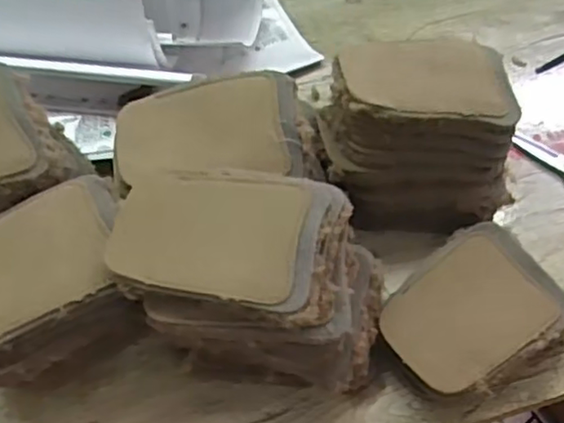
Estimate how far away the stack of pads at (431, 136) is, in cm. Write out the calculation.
Edge pixels: (317, 116), (521, 114)
True span ≈ 15.6 cm
Span in pixels = √((521 - 317)² + (116 - 114)²) = 204 px
Focal length ≈ 640 px
Depth = focal length × true span / span in pixels = 640 × 15.6 / 204 = 48.9 cm
